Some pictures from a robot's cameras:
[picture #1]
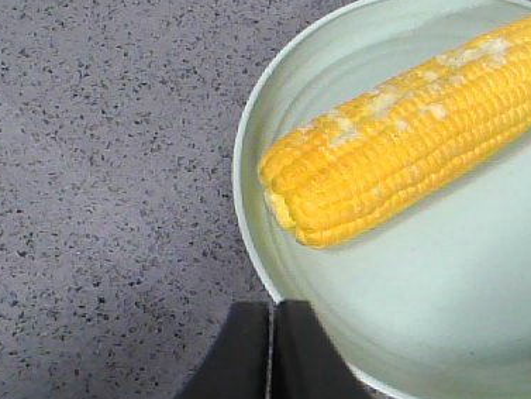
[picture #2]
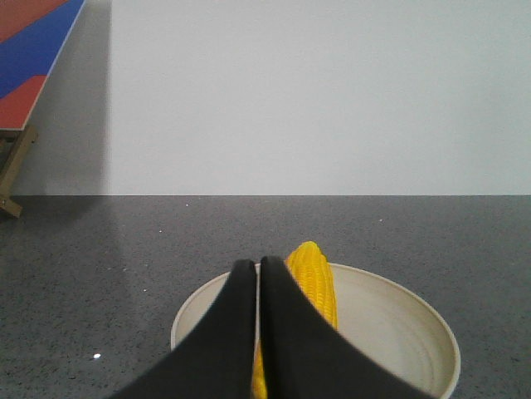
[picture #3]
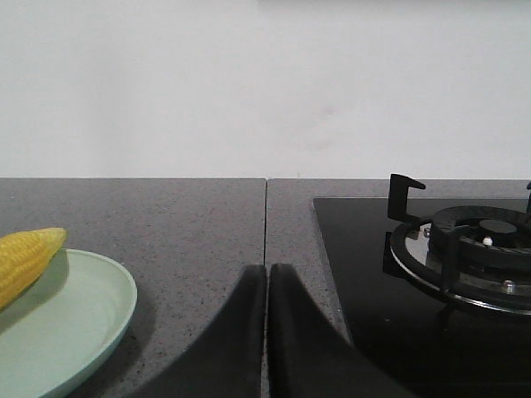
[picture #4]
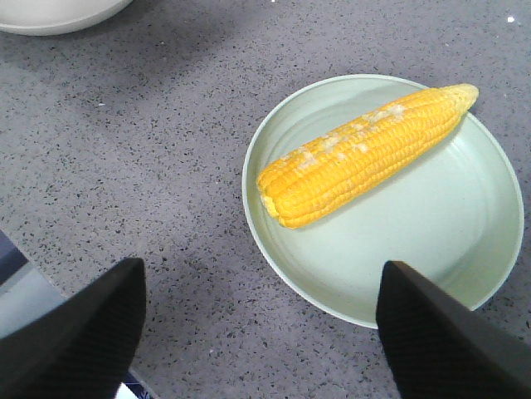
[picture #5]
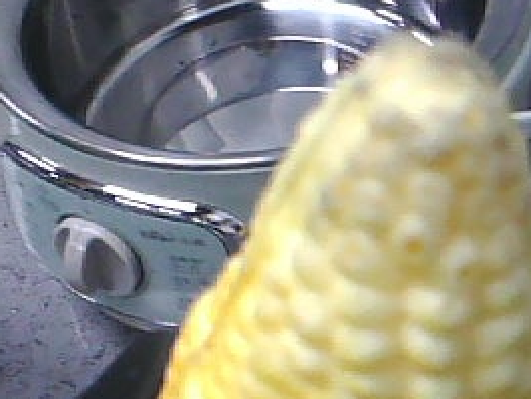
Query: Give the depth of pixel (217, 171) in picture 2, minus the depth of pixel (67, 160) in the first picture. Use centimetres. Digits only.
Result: 36.6
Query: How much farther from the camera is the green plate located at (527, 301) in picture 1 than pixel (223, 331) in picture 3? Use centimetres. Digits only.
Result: 20.2
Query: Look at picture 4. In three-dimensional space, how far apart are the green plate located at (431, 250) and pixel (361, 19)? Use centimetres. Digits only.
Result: 22.6
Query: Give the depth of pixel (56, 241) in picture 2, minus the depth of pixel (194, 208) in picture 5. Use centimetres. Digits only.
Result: 11.7
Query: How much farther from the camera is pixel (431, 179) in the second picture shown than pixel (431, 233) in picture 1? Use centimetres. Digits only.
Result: 38.7
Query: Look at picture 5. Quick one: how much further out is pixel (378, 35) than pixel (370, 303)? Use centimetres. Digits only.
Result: 45.8
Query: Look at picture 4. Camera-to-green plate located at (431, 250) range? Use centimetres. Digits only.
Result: 28.8
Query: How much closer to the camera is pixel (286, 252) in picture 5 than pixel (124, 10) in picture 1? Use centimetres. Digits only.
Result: 26.2
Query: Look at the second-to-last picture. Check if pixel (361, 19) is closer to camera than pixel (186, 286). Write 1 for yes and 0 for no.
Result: 0
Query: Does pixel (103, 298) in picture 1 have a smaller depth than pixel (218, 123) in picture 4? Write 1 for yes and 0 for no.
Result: 1
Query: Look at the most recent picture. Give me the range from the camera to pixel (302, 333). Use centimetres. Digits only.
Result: 8.0
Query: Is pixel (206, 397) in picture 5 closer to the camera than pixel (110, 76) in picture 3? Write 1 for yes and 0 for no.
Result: 1
